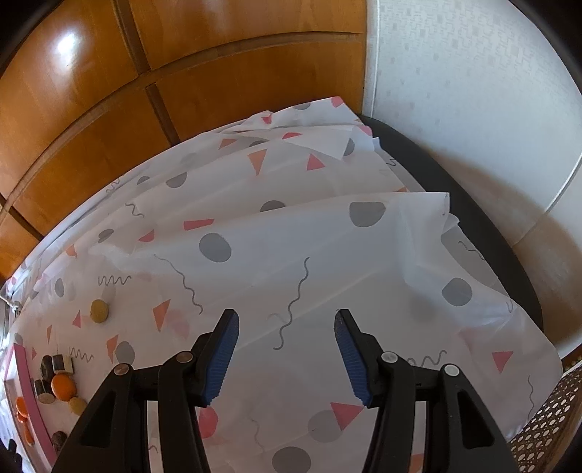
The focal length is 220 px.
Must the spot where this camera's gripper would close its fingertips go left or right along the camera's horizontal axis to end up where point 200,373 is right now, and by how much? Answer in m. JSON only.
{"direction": "left", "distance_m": 0.032}

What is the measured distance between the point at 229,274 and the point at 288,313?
0.065 metres

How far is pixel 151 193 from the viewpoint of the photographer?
0.770 ft

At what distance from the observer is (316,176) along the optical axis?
25.8cm

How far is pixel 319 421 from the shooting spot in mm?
138

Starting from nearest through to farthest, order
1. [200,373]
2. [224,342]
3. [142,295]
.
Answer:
[200,373] < [224,342] < [142,295]

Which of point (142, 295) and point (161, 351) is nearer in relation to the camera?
point (161, 351)

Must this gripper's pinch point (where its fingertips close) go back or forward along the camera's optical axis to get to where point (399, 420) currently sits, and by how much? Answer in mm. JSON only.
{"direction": "back", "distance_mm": 85}

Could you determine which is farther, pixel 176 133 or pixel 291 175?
pixel 176 133

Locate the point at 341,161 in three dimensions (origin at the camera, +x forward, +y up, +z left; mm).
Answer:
(264, 119, -71)

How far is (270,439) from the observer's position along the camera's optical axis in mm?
133

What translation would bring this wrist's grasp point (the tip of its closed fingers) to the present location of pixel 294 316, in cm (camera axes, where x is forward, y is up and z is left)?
(5.3, -1.5, -0.6)

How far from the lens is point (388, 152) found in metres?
0.287

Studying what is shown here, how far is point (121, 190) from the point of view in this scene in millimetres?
284

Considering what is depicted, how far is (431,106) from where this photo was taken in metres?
0.246

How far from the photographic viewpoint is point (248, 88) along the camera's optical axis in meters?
0.285

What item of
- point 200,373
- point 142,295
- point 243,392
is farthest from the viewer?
point 142,295

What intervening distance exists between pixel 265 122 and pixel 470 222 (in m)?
0.320

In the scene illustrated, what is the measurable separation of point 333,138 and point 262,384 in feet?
0.936

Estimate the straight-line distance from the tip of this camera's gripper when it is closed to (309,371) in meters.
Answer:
0.067

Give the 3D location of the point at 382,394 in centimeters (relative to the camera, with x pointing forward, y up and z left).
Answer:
(6.0, -4.8, -3.2)

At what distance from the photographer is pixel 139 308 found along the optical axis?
20.0cm

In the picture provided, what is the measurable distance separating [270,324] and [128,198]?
0.951 feet

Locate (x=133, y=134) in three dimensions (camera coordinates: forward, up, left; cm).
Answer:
(25.5, 18.8, 24.1)

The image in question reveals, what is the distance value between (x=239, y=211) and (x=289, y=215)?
0.292 feet

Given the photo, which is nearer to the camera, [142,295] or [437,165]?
[142,295]

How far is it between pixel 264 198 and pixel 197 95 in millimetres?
210
